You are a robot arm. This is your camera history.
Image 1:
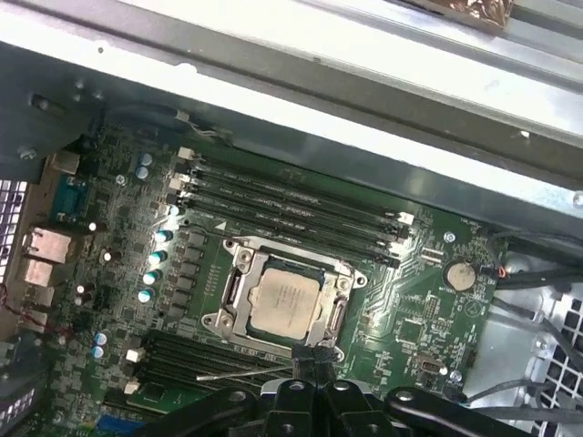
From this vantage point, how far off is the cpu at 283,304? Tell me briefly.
Close to 24.7 centimetres.

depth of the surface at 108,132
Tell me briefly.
24.5 centimetres, roughly.

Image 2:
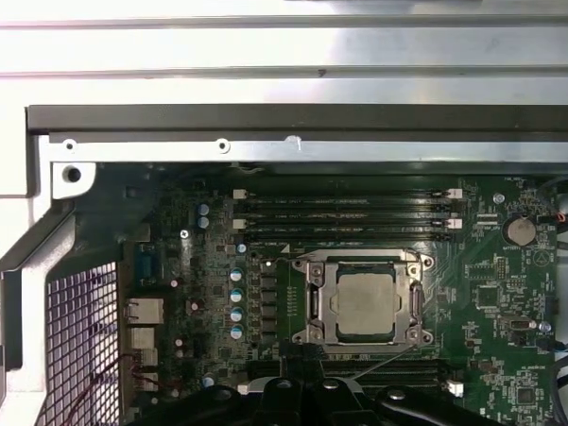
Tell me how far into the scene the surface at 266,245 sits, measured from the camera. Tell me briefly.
Maybe 27.6 centimetres.

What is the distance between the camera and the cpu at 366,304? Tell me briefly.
Roughly 27.0 centimetres.

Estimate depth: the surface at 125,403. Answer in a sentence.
The camera is 24.2 centimetres from the surface at 125,403.

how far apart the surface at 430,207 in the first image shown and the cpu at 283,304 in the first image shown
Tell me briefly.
12.4 centimetres or so.

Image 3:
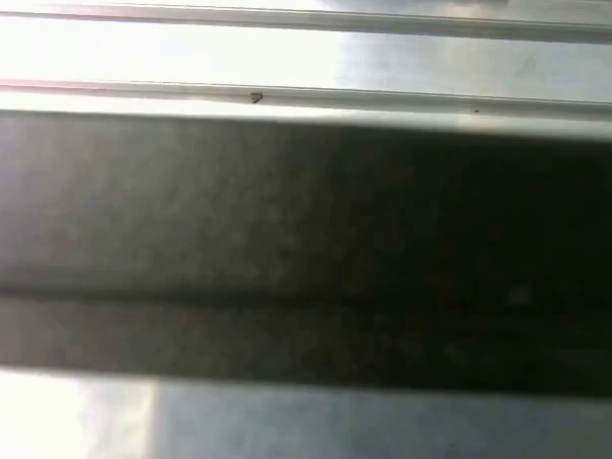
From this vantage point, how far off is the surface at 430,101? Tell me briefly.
Maybe 20.3 centimetres.

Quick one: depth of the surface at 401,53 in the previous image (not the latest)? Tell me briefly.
Roughly 30.2 centimetres.

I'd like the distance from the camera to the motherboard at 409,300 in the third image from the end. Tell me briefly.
25.9 centimetres, roughly.

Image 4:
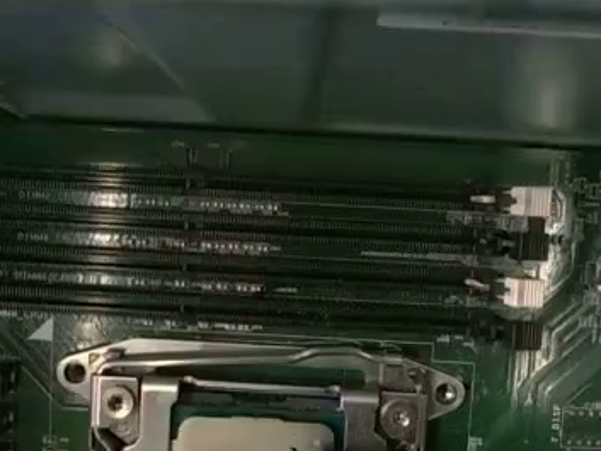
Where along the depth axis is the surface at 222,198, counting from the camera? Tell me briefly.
Approximately 17.0 centimetres.

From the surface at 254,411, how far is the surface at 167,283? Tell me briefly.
~3.9 centimetres

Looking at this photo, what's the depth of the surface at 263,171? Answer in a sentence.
The depth is 17.0 centimetres.

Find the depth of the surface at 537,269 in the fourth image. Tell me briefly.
Close to 15.7 centimetres.

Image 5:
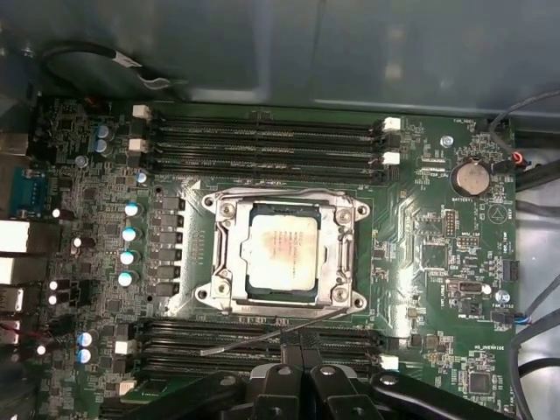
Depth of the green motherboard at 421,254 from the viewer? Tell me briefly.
Estimated at 21.5 centimetres.

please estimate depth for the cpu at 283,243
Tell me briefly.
Estimated at 20.7 centimetres.

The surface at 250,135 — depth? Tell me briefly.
About 21.8 centimetres.

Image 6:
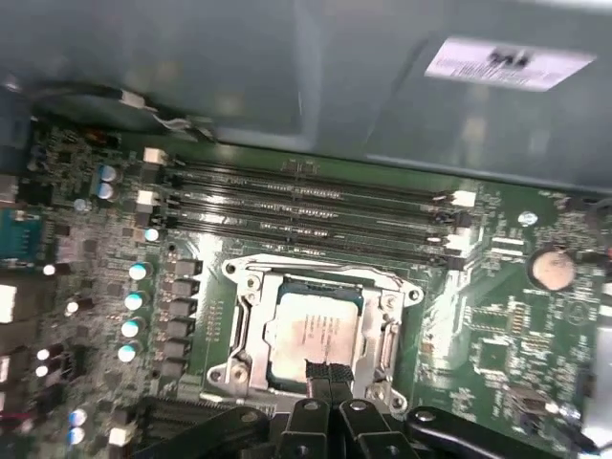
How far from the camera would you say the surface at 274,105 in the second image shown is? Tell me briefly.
About 12.2 centimetres.

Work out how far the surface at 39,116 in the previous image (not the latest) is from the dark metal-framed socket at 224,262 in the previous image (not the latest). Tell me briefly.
About 15.1 centimetres, straight-line.

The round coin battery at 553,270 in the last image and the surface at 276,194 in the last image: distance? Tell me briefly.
About 14.6 centimetres apart.

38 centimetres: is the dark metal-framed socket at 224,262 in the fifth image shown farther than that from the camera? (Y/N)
N

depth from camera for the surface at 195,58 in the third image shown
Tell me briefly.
Maybe 20.6 centimetres.

